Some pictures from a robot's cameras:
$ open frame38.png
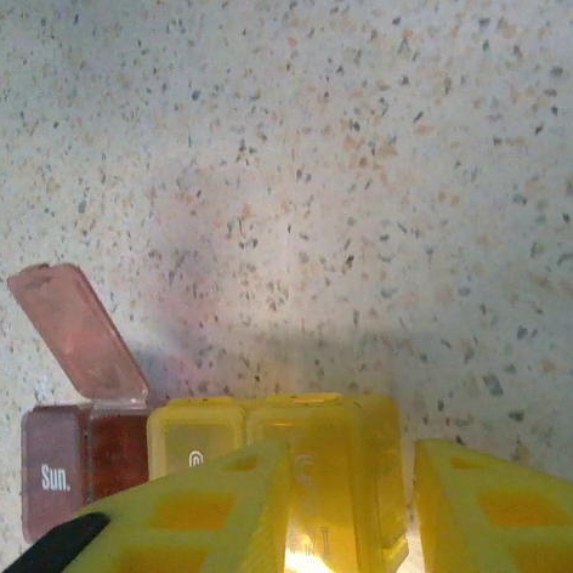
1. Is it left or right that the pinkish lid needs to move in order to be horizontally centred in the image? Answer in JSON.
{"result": "right"}
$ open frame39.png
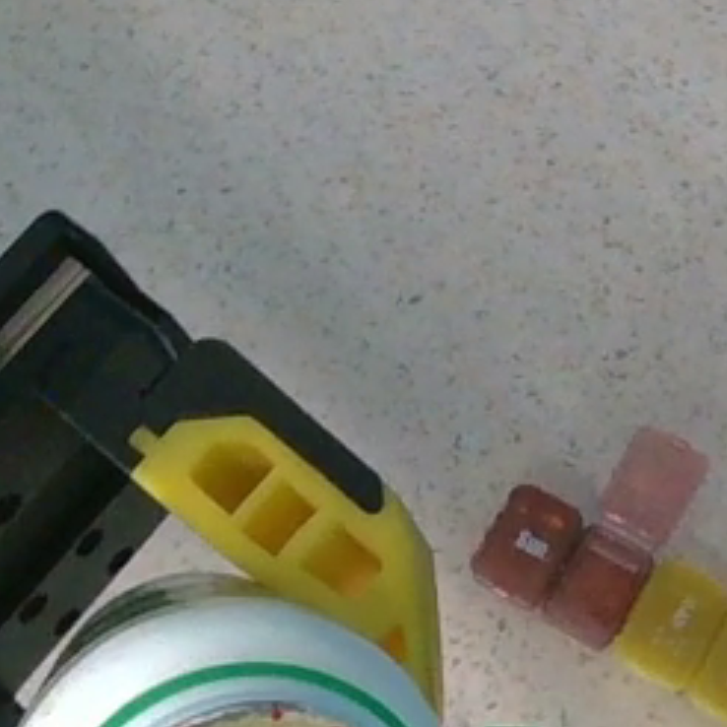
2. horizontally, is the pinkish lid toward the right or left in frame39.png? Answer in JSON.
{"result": "right"}
